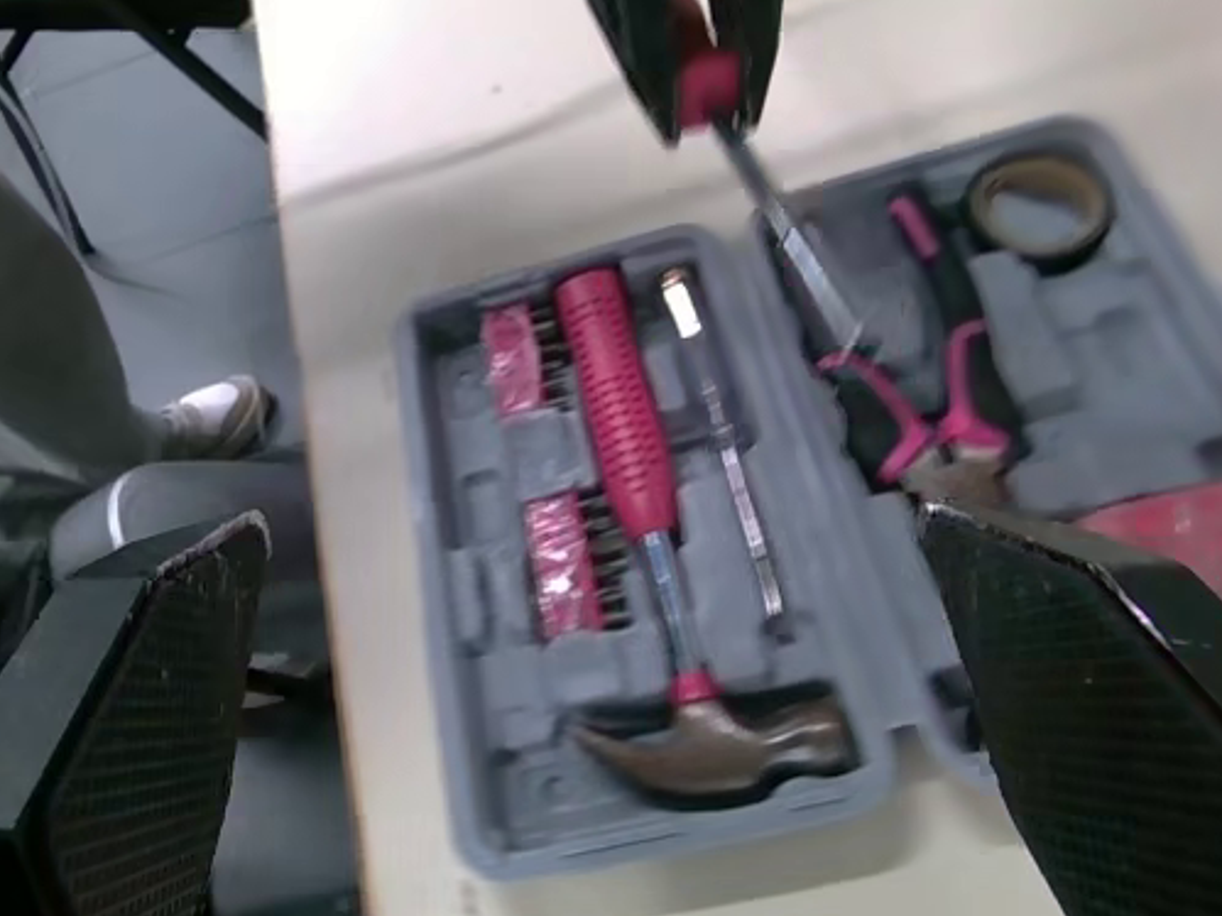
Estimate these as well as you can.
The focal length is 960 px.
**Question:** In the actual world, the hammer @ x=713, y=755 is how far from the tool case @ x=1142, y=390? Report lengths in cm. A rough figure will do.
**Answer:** The vector from the hammer @ x=713, y=755 to the tool case @ x=1142, y=390 has a length of 16cm.

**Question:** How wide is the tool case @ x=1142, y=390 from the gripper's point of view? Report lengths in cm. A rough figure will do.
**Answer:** The breadth of the tool case @ x=1142, y=390 is about 14cm.

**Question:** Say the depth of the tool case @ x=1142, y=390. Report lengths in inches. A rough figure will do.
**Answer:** Along the camera's viewing axis, the tool case @ x=1142, y=390 is 11in out.

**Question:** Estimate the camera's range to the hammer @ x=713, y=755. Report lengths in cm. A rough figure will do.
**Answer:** The hammer @ x=713, y=755 sits 25cm from the camera.

